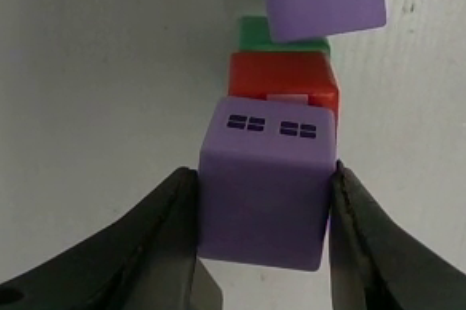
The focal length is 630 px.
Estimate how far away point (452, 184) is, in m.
0.25
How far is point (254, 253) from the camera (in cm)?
14.8
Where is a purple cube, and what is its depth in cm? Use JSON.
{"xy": [267, 163], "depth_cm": 13.8}
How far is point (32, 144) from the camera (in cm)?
23.5
